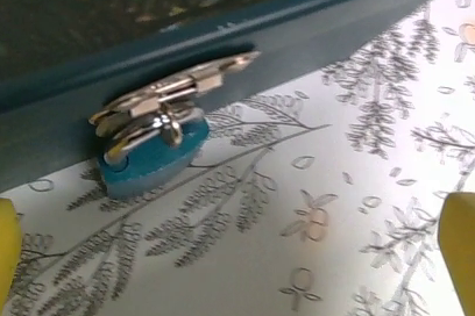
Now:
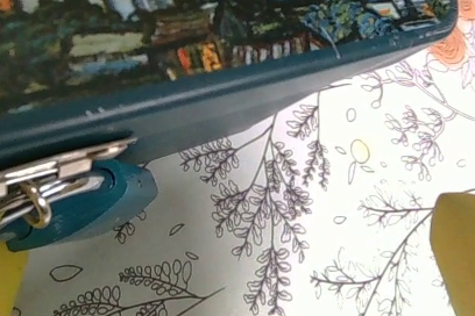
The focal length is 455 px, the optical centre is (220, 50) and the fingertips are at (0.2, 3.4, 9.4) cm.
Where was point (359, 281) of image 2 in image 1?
[463, 145]
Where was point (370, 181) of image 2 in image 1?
out of view
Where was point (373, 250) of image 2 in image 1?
out of view
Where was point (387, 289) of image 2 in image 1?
out of view
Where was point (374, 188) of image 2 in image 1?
out of view
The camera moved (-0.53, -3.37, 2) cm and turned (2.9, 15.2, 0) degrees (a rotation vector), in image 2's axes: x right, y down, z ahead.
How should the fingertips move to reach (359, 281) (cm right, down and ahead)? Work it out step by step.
Match in image 1: (463, 145)
Lens distortion: small
Without the rotation = (463, 145) rotated by (-2.9, -15.2, 0) degrees = (326, 159)
Shift in y = 159 - 281 = -122 px
Pixels from centre = 159 - 50 = 109 px
Depth = (focal length × move down - pixels from centre × move ahead) / shift = (455 × (-3.37) - 109 × 2) / (-122) = (-1533.35 - 218) / (-122) = -1751.35 / (-122) = 14.4 cm
Right of the camera = (x - centre x) × depth / focal length = (359 - 220) × 14.4 / 455 = 4.4 cm
Down from the camera = (y - centre y) × depth / focal length = (281 - 50) × 14.4 / 455 = 7.3 cm
From the fingertips = (right, down, depth) - fingertips = (4.4, 7.3, 14.4) - (0.2, 3.4, 9.4) = (4.2, 3.9, 5.0) cm
Between the fingers? no
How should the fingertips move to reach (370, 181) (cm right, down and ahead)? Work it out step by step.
Match in image 1: out of view, so can't triangulate
Depth ≈ 16.1 cm
Right of the camera = (x - centre x) × depth / focal length = (370 - 220) × 16.1 / 455 = 5.3 cm
Down from the camera = (y - centre y) × depth / focal length = (181 - 50) × 16.1 / 455 = 4.6 cm
From the fingertips = (right, down, depth) - fingertips = (5.3, 4.6, 16.1) - (0.2, 3.4, 9.4) = (5.1, 1.2, 6.7) cm
Between the fingers? no
